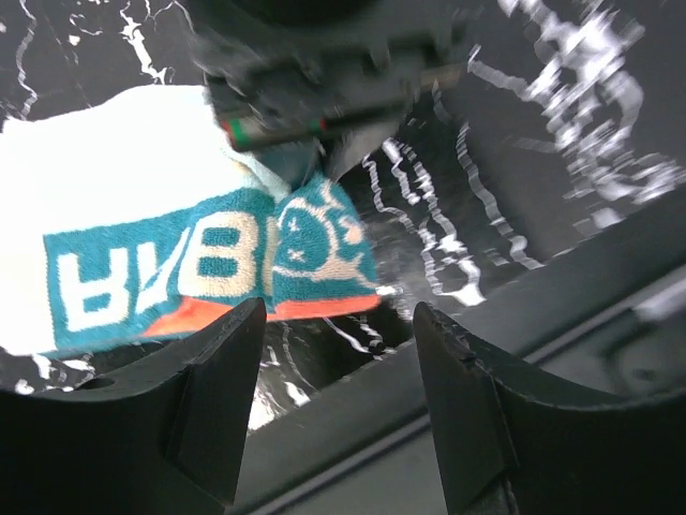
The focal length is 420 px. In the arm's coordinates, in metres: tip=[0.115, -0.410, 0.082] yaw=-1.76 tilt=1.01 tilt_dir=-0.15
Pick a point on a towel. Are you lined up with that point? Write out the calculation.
Towel: pixel (146, 227)
Spot straight below the gripper: (347, 317)
Gap right in the image ≈ -0.107 m
Gap up in the image ≈ 0.047 m
Image right, in the arm's axes = (cos(yaw), sin(yaw)) = (cos(-1.76), sin(-1.76)) = (-0.188, -0.982)
Image up, in the arm's axes = (-sin(yaw), cos(yaw)) = (0.982, -0.188)
Move = gap right × image right + gap up × image up = -0.107 × (-0.188, -0.982) + 0.047 × (0.982, -0.188) = (0.066, 0.096) m
New position = tip + move = (0.115, -0.410) + (0.066, 0.096) = (0.181, -0.314) m
Length of the move = √(0.066² + 0.096²) = 0.116 m
Lined up (within 0.02 m)? 0.116 ≥ 0.02, so no
